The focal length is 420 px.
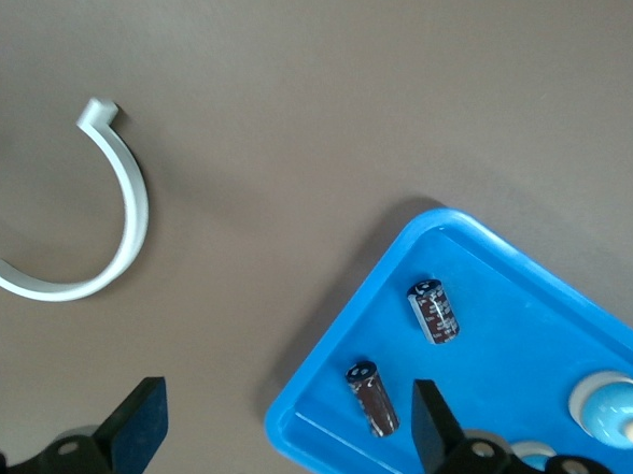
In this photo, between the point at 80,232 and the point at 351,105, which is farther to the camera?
the point at 80,232

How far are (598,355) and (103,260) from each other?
0.446 meters

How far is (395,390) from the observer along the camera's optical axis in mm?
384

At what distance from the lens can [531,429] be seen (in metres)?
0.390

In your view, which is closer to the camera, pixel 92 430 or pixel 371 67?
pixel 371 67

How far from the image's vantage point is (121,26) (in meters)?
0.318

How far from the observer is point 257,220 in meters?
0.351

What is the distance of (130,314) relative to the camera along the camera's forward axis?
374mm

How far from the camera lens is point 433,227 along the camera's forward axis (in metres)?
0.318

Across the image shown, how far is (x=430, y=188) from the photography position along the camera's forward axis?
34.2 centimetres

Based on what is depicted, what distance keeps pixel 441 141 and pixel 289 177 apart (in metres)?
0.126

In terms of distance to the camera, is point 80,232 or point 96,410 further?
point 96,410

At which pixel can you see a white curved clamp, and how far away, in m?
(136, 214), 0.329 m

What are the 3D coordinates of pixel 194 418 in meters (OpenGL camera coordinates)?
(-0.118, -0.176, -0.398)

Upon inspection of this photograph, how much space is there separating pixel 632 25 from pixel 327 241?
279 millimetres

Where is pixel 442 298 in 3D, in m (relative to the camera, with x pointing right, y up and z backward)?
(0.101, -0.049, -0.333)

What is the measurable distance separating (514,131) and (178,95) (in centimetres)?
26.7

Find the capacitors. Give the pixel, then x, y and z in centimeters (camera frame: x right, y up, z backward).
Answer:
(373,397), at (4.9, -13.8, -35.6)

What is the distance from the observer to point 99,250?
360mm
